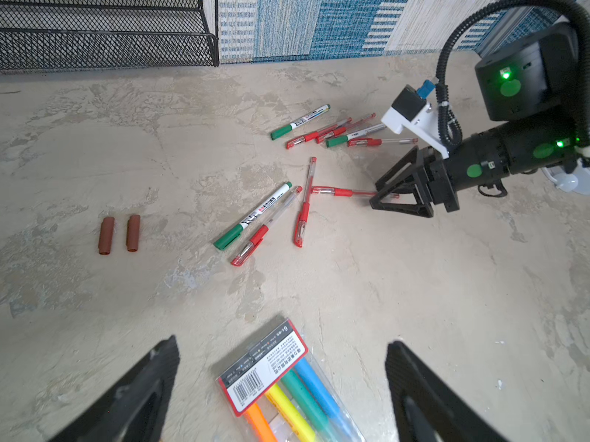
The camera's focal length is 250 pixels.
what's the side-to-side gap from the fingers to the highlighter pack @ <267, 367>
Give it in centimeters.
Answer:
1.3 centimeters left
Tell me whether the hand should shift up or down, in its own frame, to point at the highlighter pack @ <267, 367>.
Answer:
down
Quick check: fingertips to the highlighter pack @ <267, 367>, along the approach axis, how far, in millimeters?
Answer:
103 millimeters
